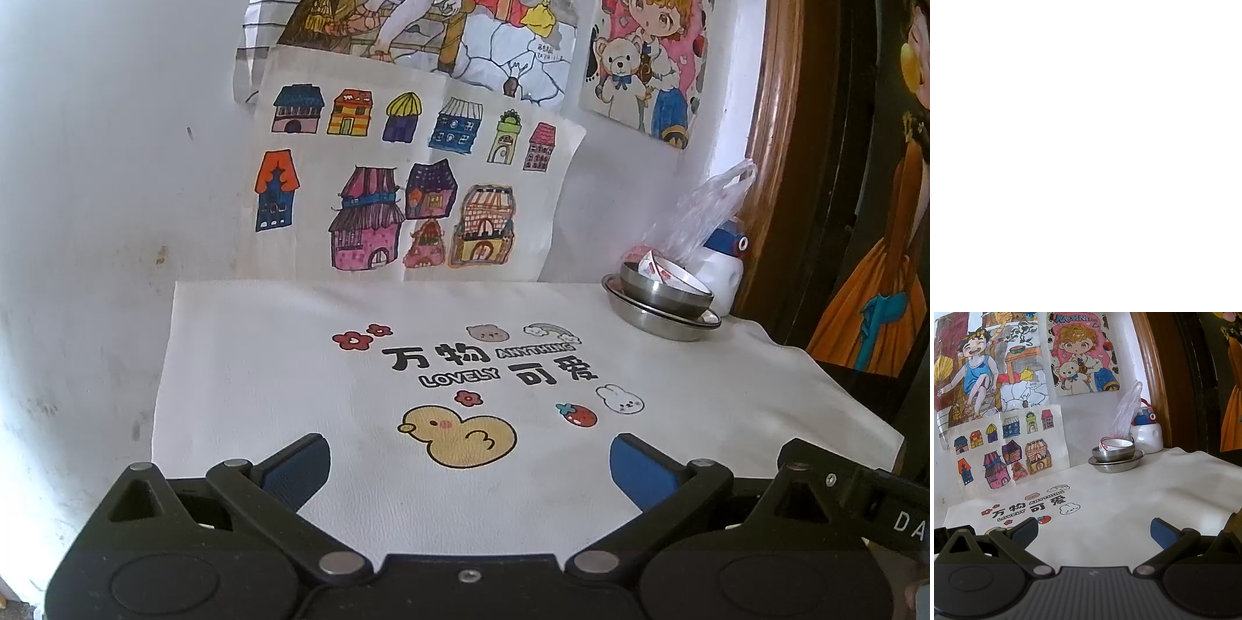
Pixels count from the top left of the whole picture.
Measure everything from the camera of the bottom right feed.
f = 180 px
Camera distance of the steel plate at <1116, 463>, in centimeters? About 45.4 centimeters from the camera.
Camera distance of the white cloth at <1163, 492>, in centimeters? About 32.3 centimeters from the camera.
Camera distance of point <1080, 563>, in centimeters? About 19.7 centimeters from the camera.
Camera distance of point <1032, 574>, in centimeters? About 4.8 centimeters from the camera.
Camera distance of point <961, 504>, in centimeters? About 44.9 centimeters from the camera.
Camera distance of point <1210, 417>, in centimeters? About 65.6 centimeters from the camera.
